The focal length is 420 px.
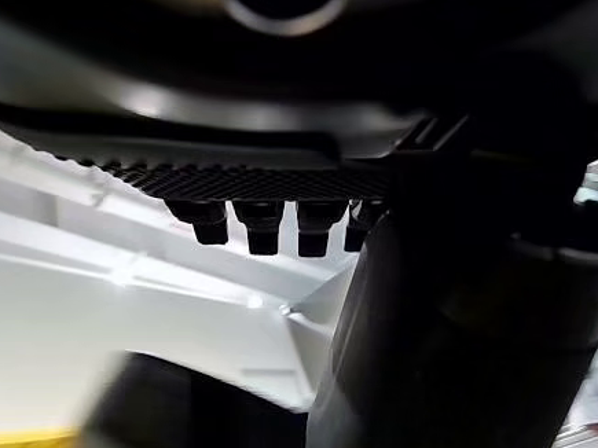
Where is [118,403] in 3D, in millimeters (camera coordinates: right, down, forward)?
(-62, 62, 137)

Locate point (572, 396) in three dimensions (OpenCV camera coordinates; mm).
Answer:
(45, 28, 66)

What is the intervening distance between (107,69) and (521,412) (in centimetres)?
7.8

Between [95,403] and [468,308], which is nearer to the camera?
[468,308]

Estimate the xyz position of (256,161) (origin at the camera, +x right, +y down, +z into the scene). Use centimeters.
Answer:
(-0.7, -1.0, 6.9)

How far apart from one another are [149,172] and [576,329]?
73 millimetres

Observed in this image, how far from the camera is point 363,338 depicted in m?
0.071

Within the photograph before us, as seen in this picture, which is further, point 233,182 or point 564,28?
point 233,182

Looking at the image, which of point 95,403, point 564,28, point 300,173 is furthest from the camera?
point 95,403

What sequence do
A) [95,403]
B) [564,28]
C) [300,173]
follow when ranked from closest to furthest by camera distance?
1. [564,28]
2. [300,173]
3. [95,403]

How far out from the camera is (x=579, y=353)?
6.2cm

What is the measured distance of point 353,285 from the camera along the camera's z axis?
0.081 meters

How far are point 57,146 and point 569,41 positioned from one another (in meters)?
0.074

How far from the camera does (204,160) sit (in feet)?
0.229

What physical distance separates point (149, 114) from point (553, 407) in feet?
0.252

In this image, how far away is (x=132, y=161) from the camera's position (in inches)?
2.75

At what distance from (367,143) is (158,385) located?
0.402 ft

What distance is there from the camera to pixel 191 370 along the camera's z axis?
153mm

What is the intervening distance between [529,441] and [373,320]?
1.25 inches

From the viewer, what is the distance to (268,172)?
7.5 cm

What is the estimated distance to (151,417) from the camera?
13.7 centimetres

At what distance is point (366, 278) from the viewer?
0.074 meters

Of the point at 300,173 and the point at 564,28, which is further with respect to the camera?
the point at 300,173
